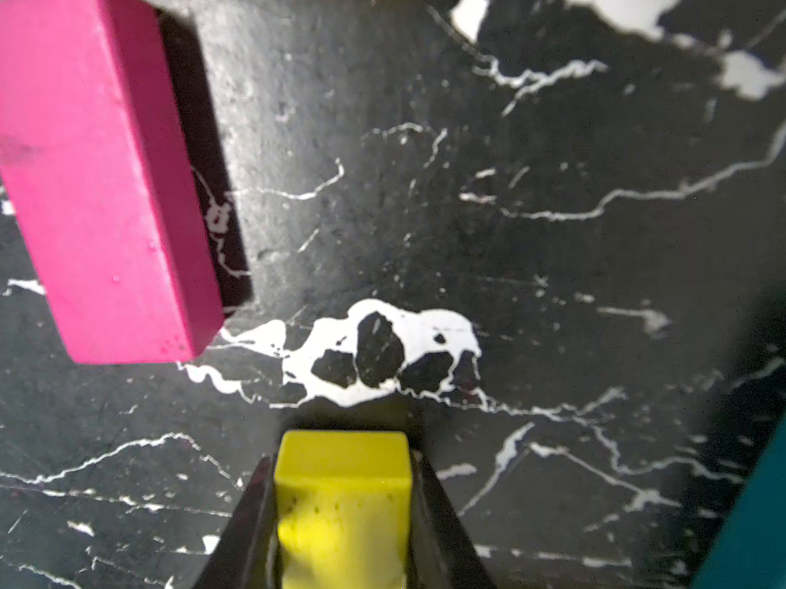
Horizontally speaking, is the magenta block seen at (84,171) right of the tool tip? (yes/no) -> No.
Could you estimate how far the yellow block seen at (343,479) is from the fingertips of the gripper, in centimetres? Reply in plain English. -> From the fingertips, the distance to the yellow block seen at (343,479) comes to 1.9 centimetres.
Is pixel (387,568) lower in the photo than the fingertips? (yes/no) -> Yes.
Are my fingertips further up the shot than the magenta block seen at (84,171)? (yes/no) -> No.
